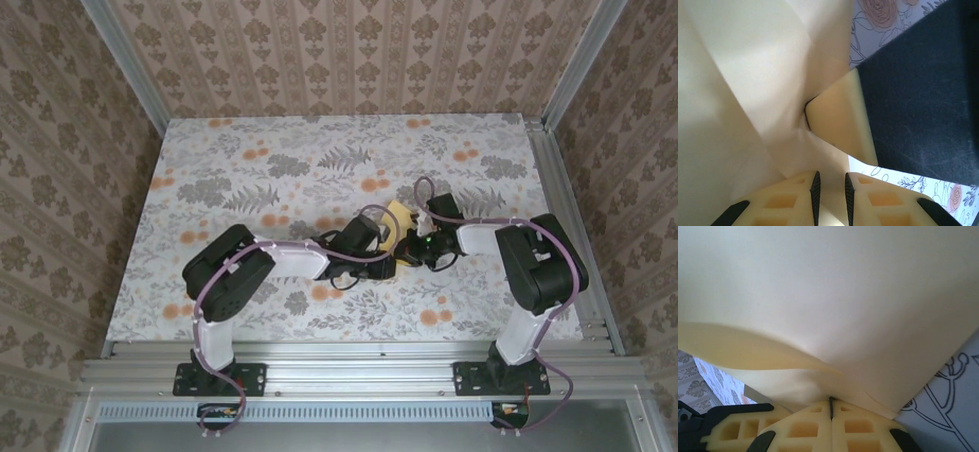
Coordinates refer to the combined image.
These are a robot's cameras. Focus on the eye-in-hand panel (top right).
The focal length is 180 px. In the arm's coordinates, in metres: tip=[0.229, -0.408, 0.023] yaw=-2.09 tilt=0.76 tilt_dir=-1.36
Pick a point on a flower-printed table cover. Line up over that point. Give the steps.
Flower-printed table cover: at (878, 21)
Spot straight below the gripper: (826, 176)
Offset right in the picture ≈ 0.041 m
Offset up in the picture ≈ 0.096 m
Picture right, in the arm's axes = (cos(yaw), sin(yaw)) = (cos(-2.09), sin(-2.09)) = (-0.496, -0.868)
Picture up, in the arm's axes = (-sin(yaw), cos(yaw)) = (0.868, -0.496)
Move = offset right · picture right + offset up · picture up = 0.041 · (-0.496, -0.868) + 0.096 · (0.868, -0.496) = (0.063, -0.083) m
New position = tip + move = (0.229, -0.408) + (0.063, -0.083) = (0.292, -0.491) m
Length of the move = √(0.063² + (-0.083)²) = 0.104 m
Lined up already (within 0.02 m)? 0.104 ≥ 0.02, so no
